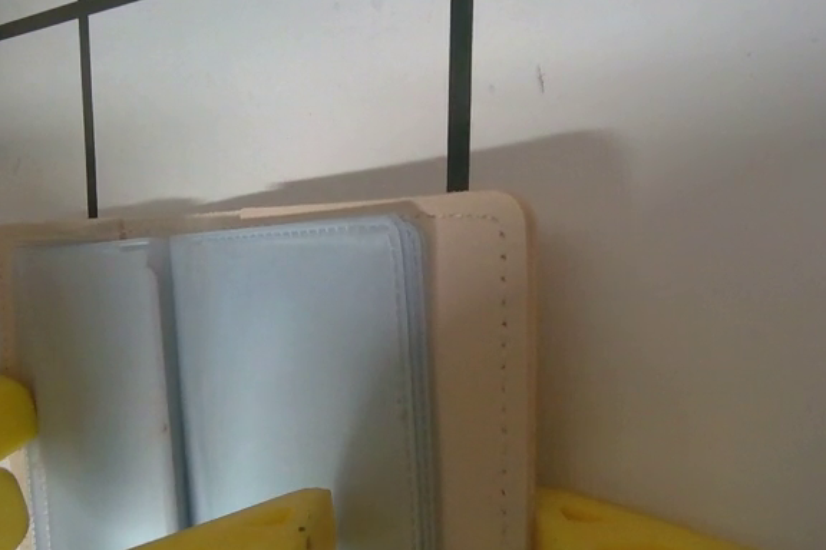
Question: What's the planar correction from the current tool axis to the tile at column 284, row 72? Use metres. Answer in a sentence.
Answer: To center the tile at column 284, row 72 on the tool axis, the gripper moves 0.026 m to the left and 0.064 m up.

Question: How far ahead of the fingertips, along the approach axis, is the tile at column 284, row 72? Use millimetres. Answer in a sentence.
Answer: The remaining forward travel before the fingers are even with the tile at column 284, row 72 is 47 mm.

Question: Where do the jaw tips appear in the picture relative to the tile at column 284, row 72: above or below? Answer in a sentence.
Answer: The jaw tips appear below the tile at column 284, row 72 in the picture.

